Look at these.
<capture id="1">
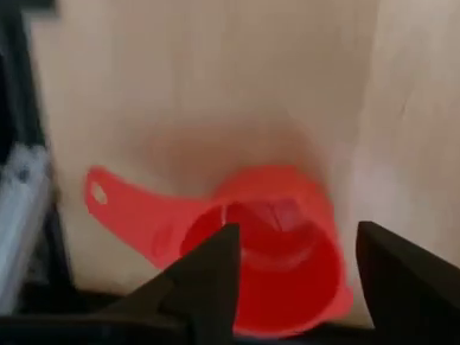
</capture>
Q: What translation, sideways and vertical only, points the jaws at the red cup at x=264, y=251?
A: 0.3 inches left, 3.0 inches down
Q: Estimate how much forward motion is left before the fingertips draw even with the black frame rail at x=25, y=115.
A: Approximately 5.3 inches
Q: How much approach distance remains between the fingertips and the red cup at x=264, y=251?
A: Approximately 4.4 inches
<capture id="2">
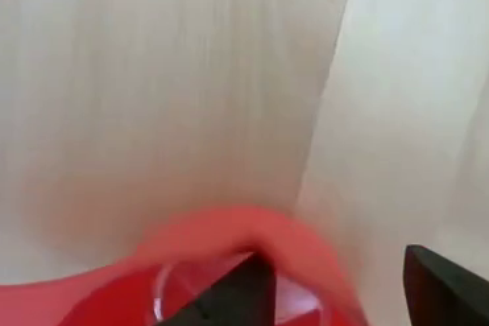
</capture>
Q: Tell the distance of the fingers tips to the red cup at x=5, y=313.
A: Approximately 4.9 inches
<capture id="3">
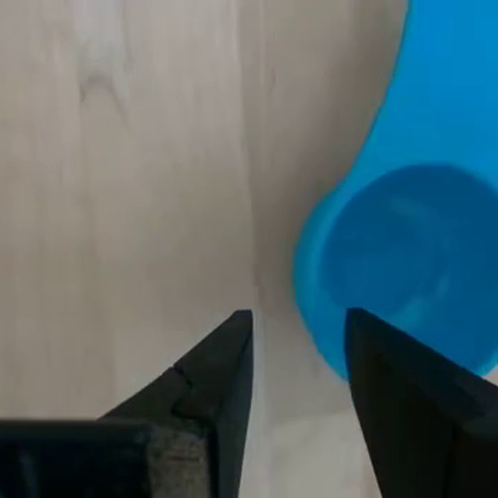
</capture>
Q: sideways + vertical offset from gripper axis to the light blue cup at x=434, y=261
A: 1.8 inches right, 0.1 inches up
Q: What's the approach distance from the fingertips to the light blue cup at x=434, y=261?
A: Approximately 1.3 inches
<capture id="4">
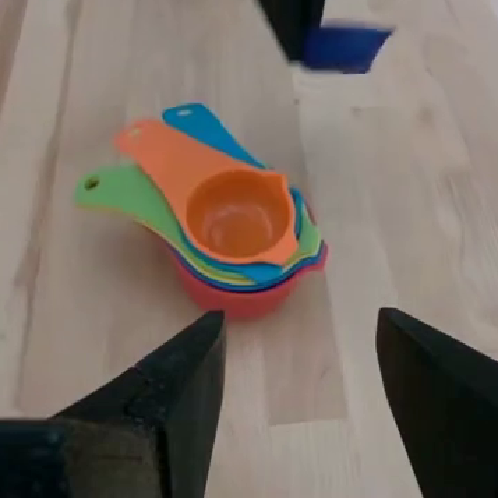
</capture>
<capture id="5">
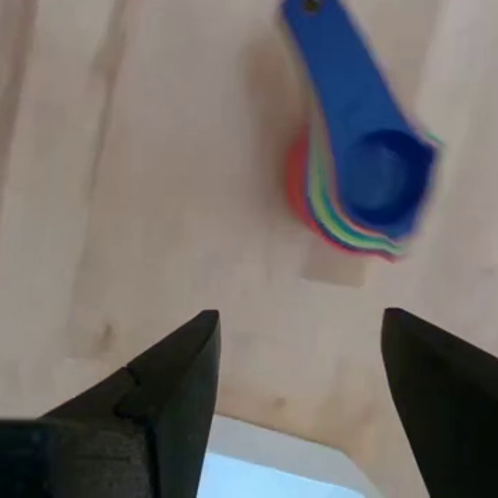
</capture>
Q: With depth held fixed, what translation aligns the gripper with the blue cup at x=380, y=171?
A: 2.1 inches right, 0.5 inches up
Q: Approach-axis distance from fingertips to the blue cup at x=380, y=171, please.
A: Approximately 5.2 inches
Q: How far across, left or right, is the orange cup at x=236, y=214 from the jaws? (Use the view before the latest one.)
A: 0.8 inches left
